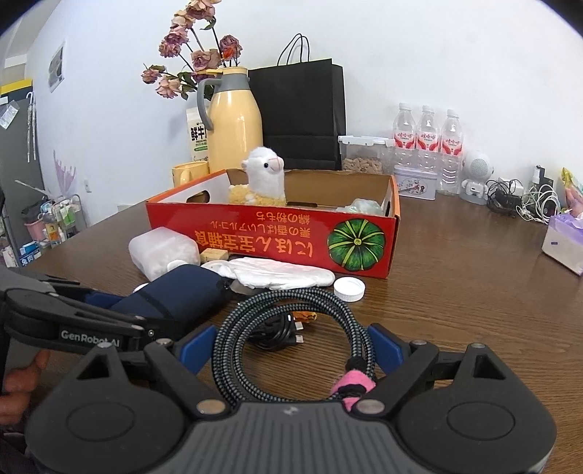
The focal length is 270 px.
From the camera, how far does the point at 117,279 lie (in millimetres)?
298

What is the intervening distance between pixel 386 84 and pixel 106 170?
4.691 feet

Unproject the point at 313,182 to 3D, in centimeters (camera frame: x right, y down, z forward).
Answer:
(3.8, -14.7, 47.7)

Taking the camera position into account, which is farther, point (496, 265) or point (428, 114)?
point (428, 114)

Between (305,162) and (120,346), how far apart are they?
62.5 centimetres

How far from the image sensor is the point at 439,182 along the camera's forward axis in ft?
1.948

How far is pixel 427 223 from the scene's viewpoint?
0.428 meters

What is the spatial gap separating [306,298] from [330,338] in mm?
76

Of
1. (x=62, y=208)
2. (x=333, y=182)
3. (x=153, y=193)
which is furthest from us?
(x=62, y=208)

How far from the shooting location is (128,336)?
129 mm

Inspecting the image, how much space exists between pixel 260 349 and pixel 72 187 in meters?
2.112

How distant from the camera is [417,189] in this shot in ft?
1.815

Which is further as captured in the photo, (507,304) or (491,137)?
(491,137)

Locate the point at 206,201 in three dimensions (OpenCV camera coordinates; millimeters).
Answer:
(-157, -112, 469)

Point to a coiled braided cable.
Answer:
(290,307)

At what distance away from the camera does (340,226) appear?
26.4 cm

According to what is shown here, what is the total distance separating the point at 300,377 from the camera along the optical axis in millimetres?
178

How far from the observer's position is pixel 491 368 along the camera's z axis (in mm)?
67
